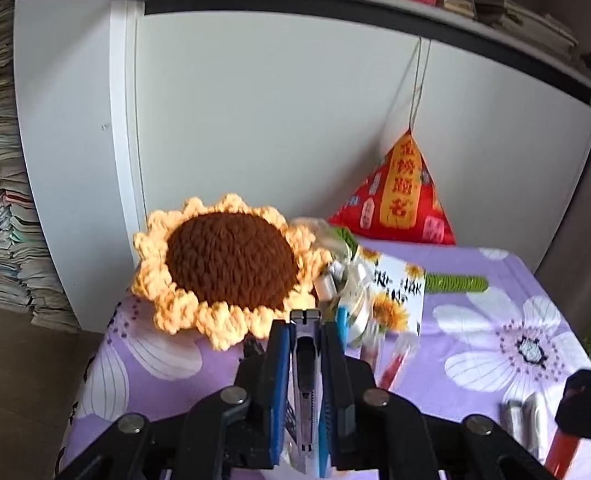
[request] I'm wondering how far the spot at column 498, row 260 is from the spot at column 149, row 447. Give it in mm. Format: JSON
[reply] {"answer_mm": 552}
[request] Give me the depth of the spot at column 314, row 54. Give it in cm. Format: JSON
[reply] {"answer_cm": 50.7}
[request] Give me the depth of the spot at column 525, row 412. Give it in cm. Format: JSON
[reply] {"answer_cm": 23.8}
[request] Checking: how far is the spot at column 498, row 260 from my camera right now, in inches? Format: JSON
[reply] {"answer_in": 18.7}
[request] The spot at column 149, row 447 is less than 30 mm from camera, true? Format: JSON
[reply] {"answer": false}
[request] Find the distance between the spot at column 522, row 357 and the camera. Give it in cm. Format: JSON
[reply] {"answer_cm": 31.1}
